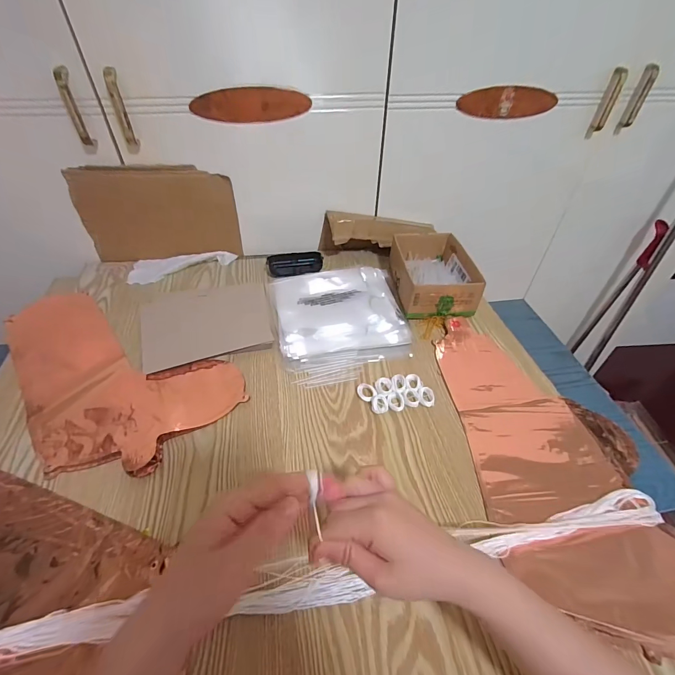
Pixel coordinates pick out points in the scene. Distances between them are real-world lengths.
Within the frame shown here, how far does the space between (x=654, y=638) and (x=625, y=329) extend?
247.7 cm

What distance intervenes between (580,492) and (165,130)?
2.628 feet

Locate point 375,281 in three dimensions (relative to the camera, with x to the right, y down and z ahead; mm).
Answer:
(72, -105, 673)

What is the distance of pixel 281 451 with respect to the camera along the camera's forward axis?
0.442m

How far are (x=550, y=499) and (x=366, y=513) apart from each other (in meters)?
0.272

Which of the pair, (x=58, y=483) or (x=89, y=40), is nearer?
(x=58, y=483)

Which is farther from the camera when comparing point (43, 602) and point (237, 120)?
point (237, 120)

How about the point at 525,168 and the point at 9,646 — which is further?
the point at 525,168

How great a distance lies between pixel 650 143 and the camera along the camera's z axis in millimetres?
844

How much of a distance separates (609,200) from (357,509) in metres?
1.110

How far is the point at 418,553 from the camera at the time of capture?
0.258 metres

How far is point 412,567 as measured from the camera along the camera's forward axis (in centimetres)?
25.0

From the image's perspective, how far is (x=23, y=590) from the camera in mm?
335

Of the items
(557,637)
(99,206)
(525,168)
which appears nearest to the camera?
(557,637)

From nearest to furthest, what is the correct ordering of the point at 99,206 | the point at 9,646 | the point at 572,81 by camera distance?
the point at 9,646
the point at 99,206
the point at 572,81

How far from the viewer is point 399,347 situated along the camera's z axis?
57.4 centimetres

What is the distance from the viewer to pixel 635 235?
0.944 metres

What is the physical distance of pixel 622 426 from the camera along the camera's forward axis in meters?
0.506

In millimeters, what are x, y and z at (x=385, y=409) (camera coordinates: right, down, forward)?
(66, 98, 487)

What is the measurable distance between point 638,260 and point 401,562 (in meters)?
1.091

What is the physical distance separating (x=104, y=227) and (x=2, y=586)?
1.959 feet

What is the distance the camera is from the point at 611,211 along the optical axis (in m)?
0.961

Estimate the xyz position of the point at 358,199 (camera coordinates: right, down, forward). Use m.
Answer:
(0.045, -0.292, 0.753)
